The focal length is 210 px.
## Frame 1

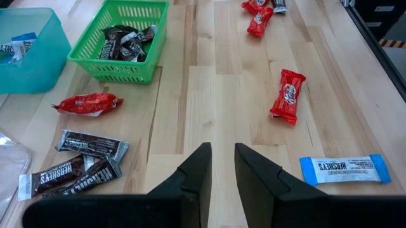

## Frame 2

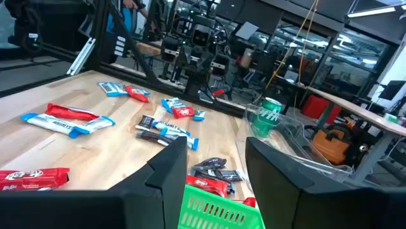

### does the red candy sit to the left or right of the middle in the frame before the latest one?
left

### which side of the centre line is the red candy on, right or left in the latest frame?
left

